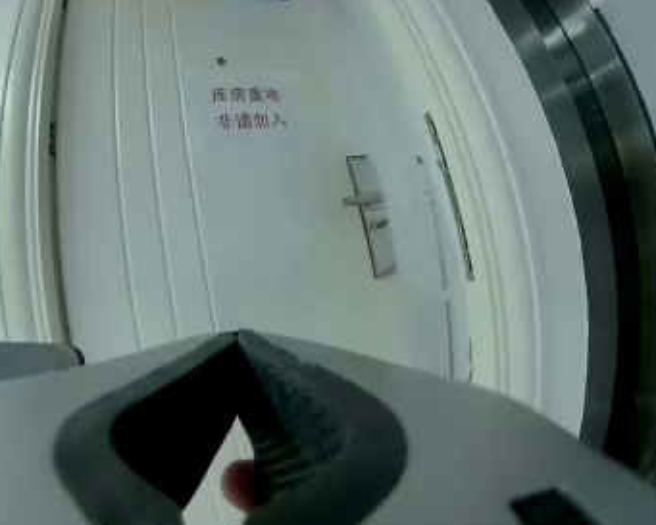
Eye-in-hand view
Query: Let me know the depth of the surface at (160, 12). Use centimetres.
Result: 52.3 centimetres
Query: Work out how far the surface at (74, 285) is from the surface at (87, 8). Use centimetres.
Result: 76.4 centimetres
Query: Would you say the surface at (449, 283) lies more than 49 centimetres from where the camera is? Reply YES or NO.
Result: YES
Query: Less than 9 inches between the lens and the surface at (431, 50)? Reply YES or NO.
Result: NO
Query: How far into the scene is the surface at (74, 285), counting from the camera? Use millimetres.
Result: 451 millimetres
